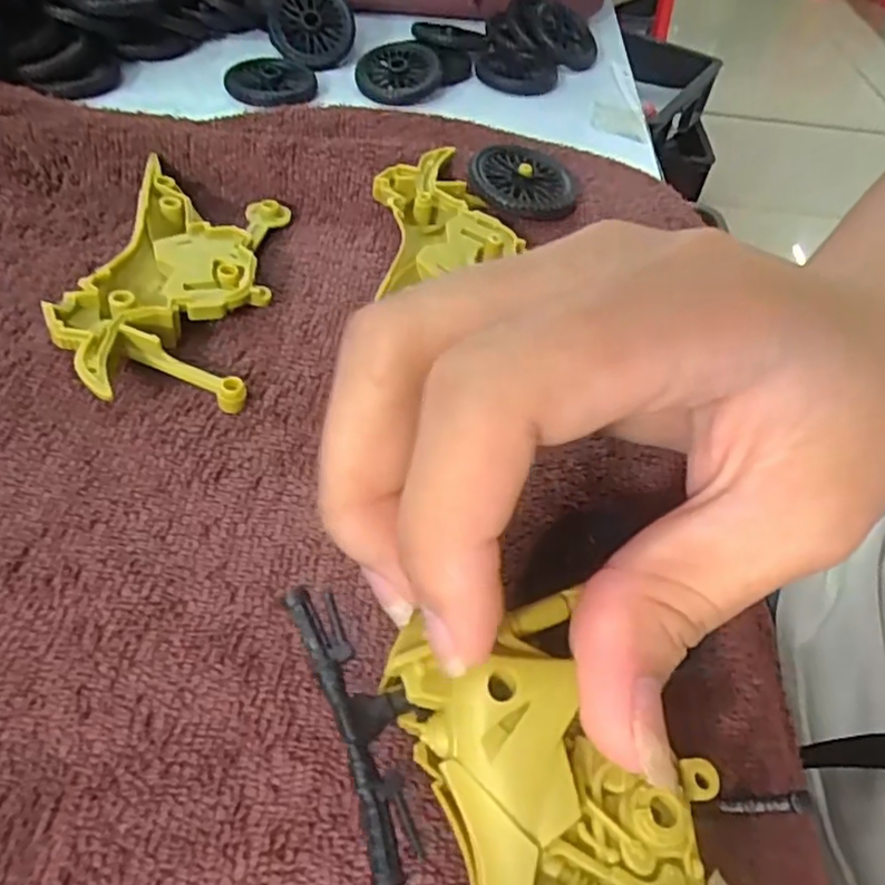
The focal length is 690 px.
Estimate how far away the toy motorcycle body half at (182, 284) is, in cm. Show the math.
Edges: (157, 157), (97, 398)
Actual size ≈ 7.2 cm
Apparent size = √((157 − 97)² + (398 − 157)²) = 248 px
Depth = focal length × actual size / apparent size = 690 × 7.2 / 248 = 20.0 cm
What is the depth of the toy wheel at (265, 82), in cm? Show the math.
Edges: (223, 82), (317, 82)
Actual size ≈ 4.1 cm
Apparent size = 317 − 223 = 94 px
Depth = focal length × actual size / apparent size = 690 × 4.1 / 94 = 30.1 cm
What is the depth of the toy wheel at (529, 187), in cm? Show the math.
Edges: (467, 175), (577, 191)
Actual size ≈ 3.9 cm
Apparent size = √((577 − 467)² + (191 − 175)²) = 111 px
Depth = focal length × actual size / apparent size = 690 × 3.9 / 111 = 24.2 cm
